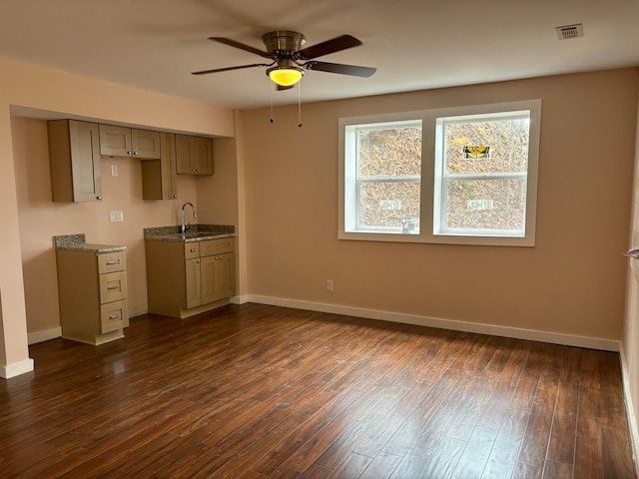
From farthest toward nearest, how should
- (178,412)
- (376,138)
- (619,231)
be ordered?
(376,138)
(619,231)
(178,412)

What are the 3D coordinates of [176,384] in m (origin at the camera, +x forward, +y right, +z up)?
(3.33, -1.06, -1.08)

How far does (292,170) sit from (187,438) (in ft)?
11.3

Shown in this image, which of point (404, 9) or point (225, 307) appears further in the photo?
point (225, 307)

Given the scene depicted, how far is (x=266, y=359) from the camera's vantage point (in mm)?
3834

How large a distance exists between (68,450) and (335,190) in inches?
139

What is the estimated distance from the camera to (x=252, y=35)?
2926 millimetres

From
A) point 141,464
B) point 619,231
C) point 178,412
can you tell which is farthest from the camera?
point 619,231

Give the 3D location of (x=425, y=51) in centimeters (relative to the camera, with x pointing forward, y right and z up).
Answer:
(325, 77, 136)

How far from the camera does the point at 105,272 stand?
418 cm

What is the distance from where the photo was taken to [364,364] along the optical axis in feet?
12.2

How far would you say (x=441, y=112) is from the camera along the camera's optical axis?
4.49 m

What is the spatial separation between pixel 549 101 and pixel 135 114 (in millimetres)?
3889

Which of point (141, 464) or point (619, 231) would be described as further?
point (619, 231)

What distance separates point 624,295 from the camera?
12.6 ft

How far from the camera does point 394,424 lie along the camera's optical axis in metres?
2.76

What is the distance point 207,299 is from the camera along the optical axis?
530 centimetres

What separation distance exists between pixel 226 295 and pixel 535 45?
420cm

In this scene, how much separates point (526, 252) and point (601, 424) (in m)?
1.81

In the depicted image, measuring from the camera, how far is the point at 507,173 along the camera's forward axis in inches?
171

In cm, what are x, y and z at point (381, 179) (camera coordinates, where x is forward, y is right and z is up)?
(497, 69, 67)

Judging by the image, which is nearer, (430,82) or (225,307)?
(430,82)

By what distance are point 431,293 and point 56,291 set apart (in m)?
3.78
